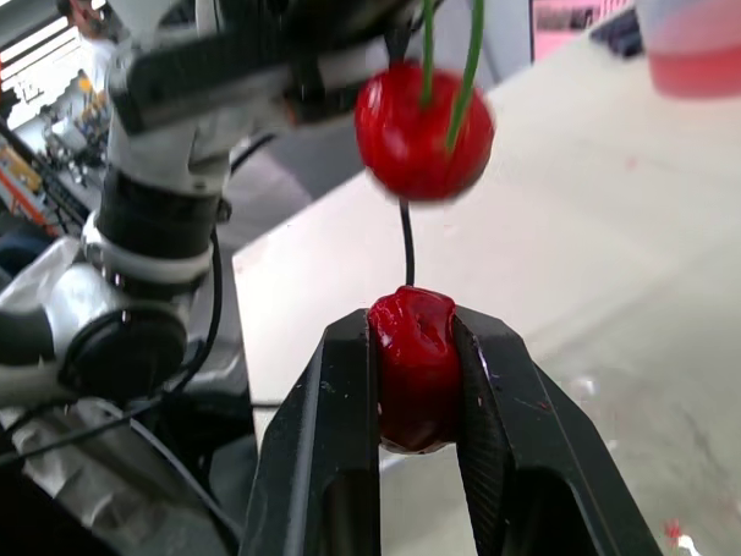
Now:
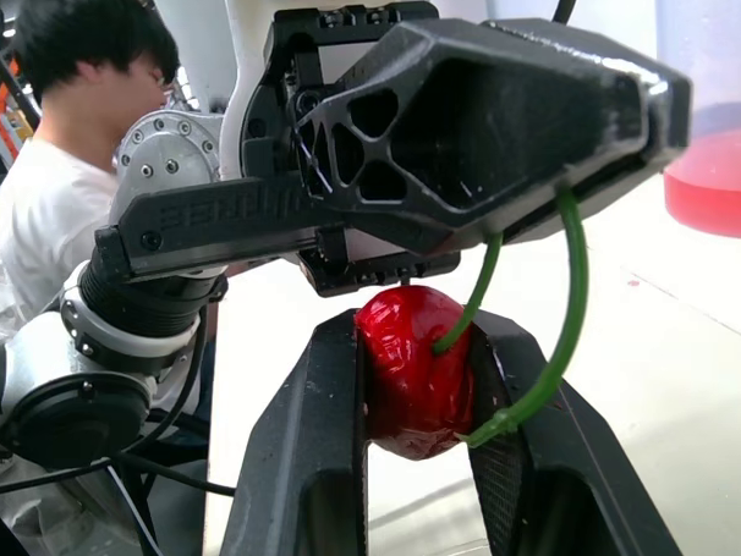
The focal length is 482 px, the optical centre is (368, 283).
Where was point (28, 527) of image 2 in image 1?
[106, 521]
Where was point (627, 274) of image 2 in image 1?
[625, 154]
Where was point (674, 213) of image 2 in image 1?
[661, 90]
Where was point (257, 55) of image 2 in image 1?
out of view
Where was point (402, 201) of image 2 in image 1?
moved
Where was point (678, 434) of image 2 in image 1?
[685, 282]
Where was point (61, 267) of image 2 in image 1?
hidden
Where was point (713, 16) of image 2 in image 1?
out of view
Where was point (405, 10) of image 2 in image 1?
out of view
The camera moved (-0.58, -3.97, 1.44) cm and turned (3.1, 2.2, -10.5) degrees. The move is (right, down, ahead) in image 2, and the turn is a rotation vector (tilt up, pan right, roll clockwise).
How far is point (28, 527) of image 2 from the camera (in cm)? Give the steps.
Same point in image 1: (106, 521)
Lens distortion: small
Without the rotation = (106, 521) rotated by (-3.1, -2.2, 10.5) degrees = (30, 504)
Parallax in y = 504 - 527 = -23 px
Pixels from centre = 504 - 283 = 221 px
Depth = (focal length * move down - pixels from centre * move ahead) / parallax = (482 * (-3.97) - 221 * 1.44) / (-23) = (-1913.54 - 318.24) / (-23) = -2231.78 / (-23) = 97.0 cm
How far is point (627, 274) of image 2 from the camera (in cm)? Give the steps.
Same point in image 1: (625, 154)
Lens distortion: small
Without the rotation = (625, 154) rotated by (-3.1, -2.2, 10.5) degrees = (615, 229)
Parallax in y = 229 - 274 = -45 px
Pixels from centre = 229 - 283 = -54 px
Depth = (focal length * move down - pixels from centre * move ahead) / parallax = (482 * (-3.97) - (-54) * 1.44) / (-45) = (-1913.54 - (-77.76)) / (-45) = -1835.78 / (-45) = 40.8 cm
